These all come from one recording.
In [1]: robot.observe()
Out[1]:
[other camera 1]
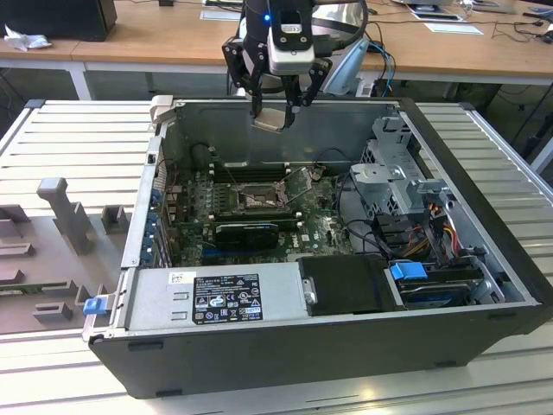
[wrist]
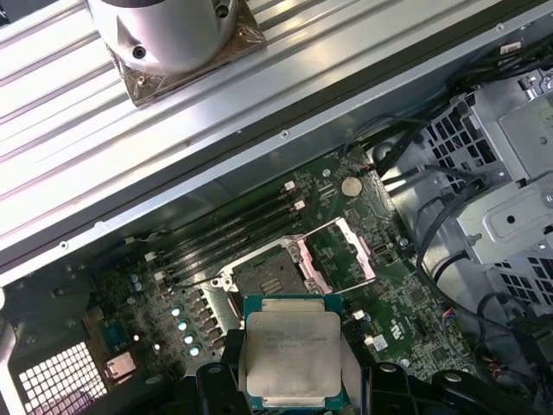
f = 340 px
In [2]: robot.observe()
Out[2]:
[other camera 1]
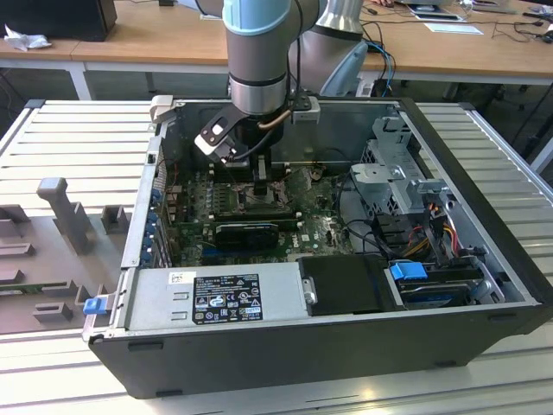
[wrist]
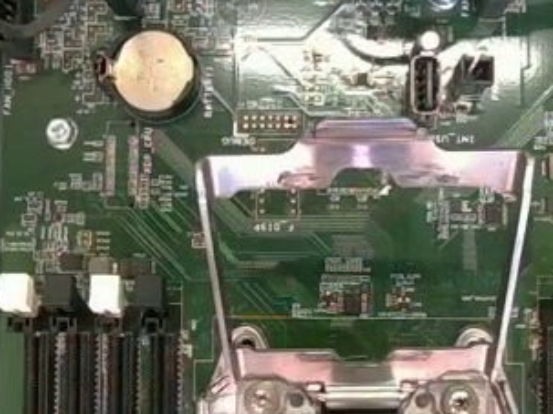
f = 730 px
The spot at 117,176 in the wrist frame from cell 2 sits 7.2 inches from the camera.
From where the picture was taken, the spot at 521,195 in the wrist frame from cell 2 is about 6.8 inches away.
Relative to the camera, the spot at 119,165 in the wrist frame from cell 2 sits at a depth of 7.2 inches.
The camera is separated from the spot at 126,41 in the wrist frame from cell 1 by 13.1 inches.
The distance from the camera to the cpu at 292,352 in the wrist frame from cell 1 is 6.0 inches.
